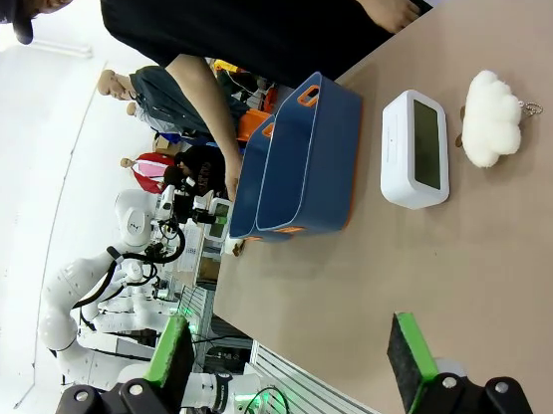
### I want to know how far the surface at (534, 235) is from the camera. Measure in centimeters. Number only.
27.3

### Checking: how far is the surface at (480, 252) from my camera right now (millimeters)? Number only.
330

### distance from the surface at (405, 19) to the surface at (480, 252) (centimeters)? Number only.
50.4

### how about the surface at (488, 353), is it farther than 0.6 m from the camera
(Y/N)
N

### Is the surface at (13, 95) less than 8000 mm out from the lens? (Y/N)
Y

